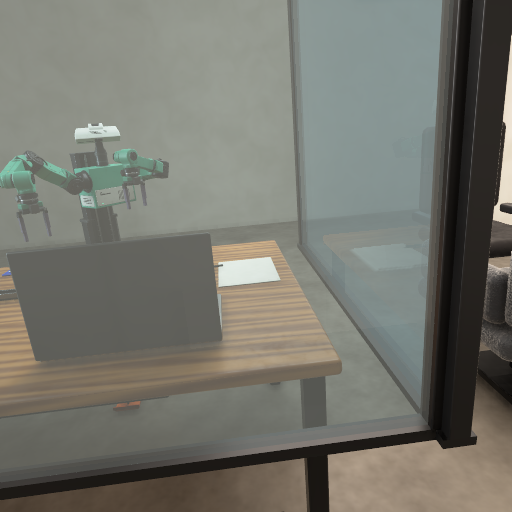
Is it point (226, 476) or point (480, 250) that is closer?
point (480, 250)

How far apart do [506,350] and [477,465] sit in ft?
1.495

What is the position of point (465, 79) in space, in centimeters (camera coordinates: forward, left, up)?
(52.9, -28.1, 23.6)

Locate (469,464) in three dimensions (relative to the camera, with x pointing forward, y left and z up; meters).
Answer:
(1.515, -0.819, -0.799)

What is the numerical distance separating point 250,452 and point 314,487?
0.471 metres

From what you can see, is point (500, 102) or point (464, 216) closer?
point (500, 102)

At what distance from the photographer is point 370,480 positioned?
1.481 meters

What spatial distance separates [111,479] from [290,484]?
103.1 centimetres

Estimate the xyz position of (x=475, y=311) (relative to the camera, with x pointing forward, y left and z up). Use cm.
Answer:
(60.6, -33.7, -8.5)

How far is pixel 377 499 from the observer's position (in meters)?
1.404

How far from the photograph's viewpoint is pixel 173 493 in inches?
58.87

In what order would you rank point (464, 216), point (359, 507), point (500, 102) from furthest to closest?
point (359, 507), point (464, 216), point (500, 102)

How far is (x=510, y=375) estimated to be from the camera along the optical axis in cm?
191.2

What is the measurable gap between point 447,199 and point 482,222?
57 millimetres

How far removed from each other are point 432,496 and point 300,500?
46.6 centimetres

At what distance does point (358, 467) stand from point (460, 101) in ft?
4.751

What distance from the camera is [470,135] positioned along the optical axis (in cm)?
53.5

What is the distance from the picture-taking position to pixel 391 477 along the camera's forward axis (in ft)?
4.878

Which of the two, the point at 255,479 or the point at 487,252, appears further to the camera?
the point at 255,479

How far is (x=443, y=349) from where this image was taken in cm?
65.1

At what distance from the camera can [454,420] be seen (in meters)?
0.664

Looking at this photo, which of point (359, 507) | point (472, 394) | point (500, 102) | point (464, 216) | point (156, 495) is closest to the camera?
point (500, 102)

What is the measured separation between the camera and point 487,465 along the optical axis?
1504mm
